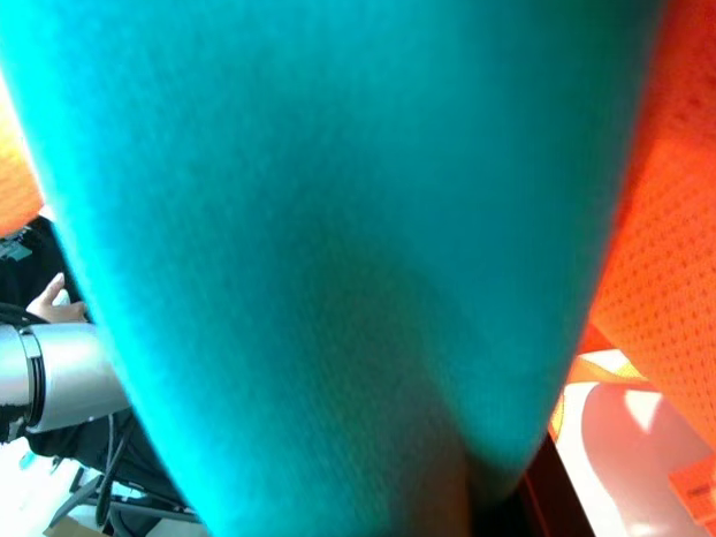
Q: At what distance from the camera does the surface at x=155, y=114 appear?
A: 0.049m.
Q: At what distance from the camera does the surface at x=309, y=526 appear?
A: 0.059m.
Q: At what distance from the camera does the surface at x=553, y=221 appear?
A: 0.060m.
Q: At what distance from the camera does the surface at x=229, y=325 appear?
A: 0.053m.
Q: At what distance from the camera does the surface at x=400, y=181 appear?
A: 0.055m.
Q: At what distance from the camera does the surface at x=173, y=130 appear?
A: 0.050m.
